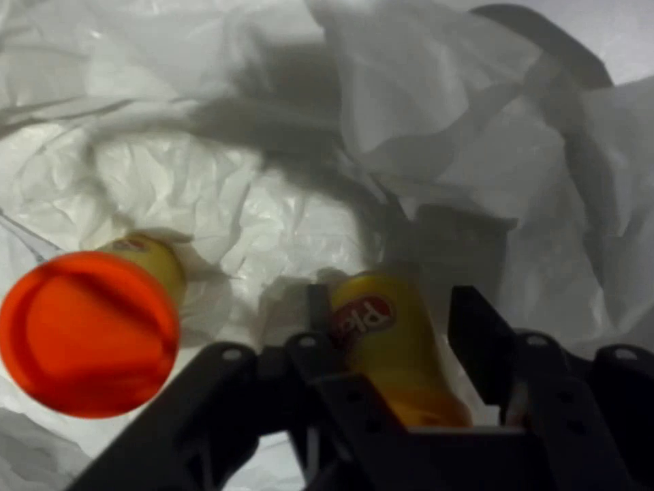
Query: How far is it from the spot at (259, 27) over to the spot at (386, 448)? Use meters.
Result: Roughly 0.110 m.
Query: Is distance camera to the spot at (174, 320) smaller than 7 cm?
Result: No.
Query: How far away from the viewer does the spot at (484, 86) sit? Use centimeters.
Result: Roughly 11.7 cm.
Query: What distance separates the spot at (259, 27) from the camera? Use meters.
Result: Roughly 0.135 m.
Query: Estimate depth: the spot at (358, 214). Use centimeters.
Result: Roughly 17.5 cm.
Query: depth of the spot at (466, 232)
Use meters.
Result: Roughly 0.164 m.
